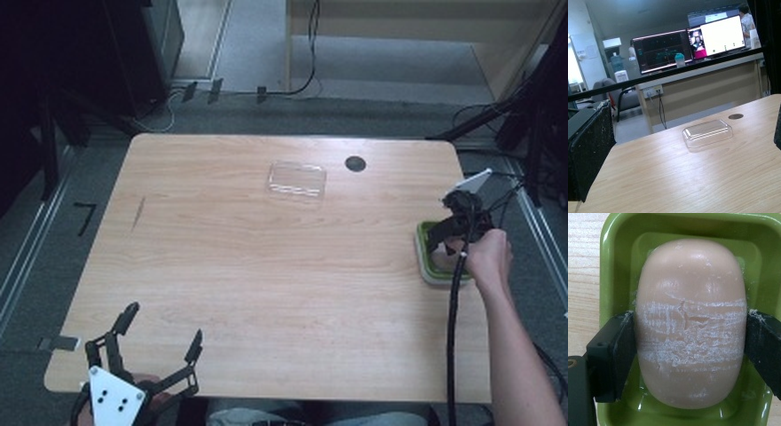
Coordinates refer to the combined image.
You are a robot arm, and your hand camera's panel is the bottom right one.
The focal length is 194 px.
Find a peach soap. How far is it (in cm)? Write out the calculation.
Location: (689, 323)
Edges: (685, 408), (694, 239)
Size in the image = √((694 - 685)² + (408 - 239)²) = 169 px
True size ≈ 7.4 cm
Distance from the camera = focal length · true size / size in the image = 194 · 7.4 / 169 = 8.5 cm
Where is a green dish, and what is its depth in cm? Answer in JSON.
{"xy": [616, 256], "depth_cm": 9.2}
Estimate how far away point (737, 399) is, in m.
0.125
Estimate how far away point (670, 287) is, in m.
0.077
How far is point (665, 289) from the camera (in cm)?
7.8
